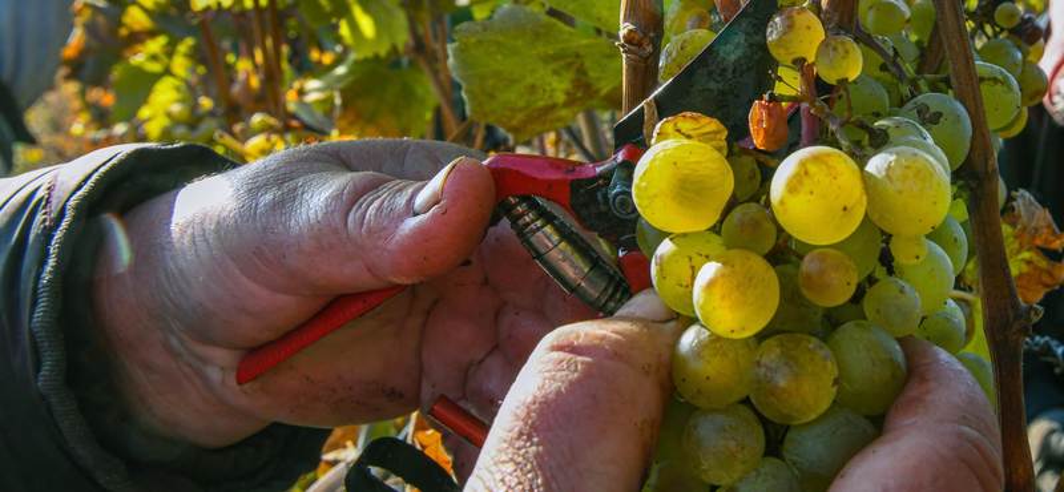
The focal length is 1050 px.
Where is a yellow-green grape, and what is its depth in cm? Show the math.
Pixel: (681, 185)
Opposite edges: (632, 192), (734, 180)
Size in the image = sqrt((734 - 632)^2 + (192 - 180)^2) = 103 px
Actual size ≈ 1.7 cm
Distance = focal length * actual size / size in the image = 1050 * 1.7 / 103 = 17.3 cm
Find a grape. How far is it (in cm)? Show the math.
Pixel: (818, 196)
Opposite edges: (803, 149), (833, 241)
Size in the image = sqrt((833 - 803)^2 + (241 - 149)^2) = 97 px
Actual size ≈ 1.5 cm
Distance = focal length * actual size / size in the image = 1050 * 1.5 / 97 = 16.2 cm
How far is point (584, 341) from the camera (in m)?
0.184
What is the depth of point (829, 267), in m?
0.170
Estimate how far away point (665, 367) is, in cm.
18.6
